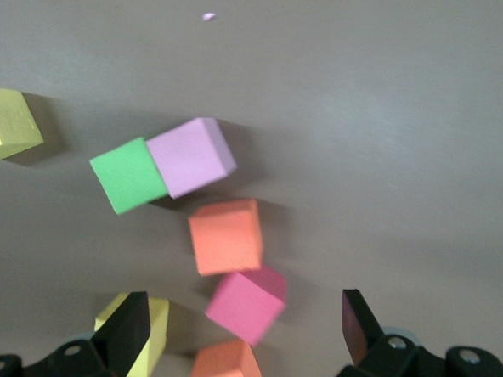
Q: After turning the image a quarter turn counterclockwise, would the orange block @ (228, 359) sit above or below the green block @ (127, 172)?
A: above
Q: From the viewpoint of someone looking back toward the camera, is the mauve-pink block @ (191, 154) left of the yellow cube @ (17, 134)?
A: yes
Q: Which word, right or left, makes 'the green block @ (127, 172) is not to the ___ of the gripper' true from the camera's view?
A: right
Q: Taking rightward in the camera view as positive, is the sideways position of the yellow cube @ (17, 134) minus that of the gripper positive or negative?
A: negative
